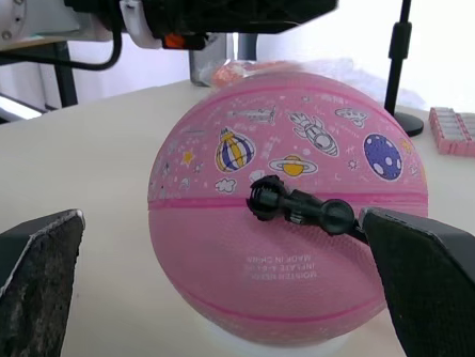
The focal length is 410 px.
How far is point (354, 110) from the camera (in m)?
0.221
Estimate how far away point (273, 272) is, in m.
0.203
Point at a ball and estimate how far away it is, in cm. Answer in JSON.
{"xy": [278, 283], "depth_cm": 20.3}
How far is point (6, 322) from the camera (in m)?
0.062
